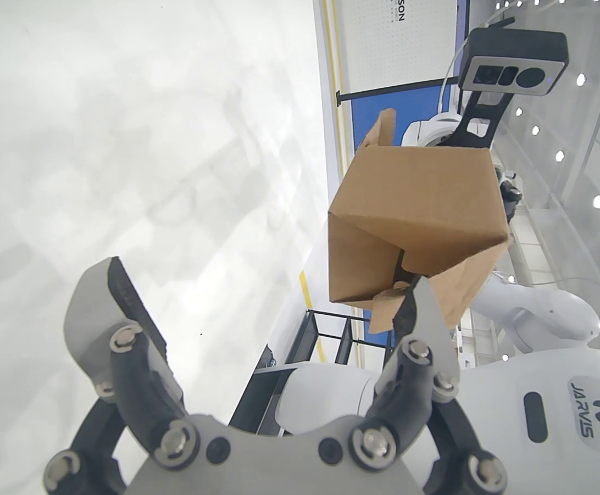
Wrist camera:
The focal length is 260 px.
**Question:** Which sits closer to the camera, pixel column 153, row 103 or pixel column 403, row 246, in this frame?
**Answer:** pixel column 403, row 246

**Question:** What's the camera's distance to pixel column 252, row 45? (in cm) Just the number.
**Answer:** 34.9

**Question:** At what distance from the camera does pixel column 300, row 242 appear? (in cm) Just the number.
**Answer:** 59.7

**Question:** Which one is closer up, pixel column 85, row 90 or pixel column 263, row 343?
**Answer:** pixel column 85, row 90

